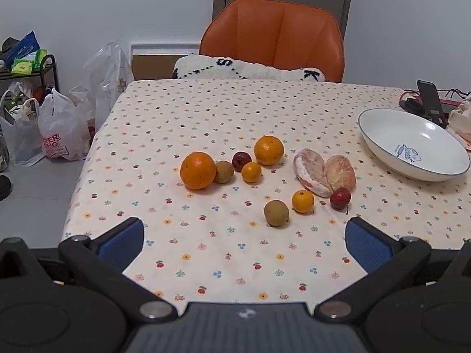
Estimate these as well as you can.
Would swinging the camera right bring the white bowl located at (408, 142) closer to the middle of the image?

Yes

To put the white bowl located at (408, 142) at the image centre by turning the camera, should the camera turn right or left?

Right

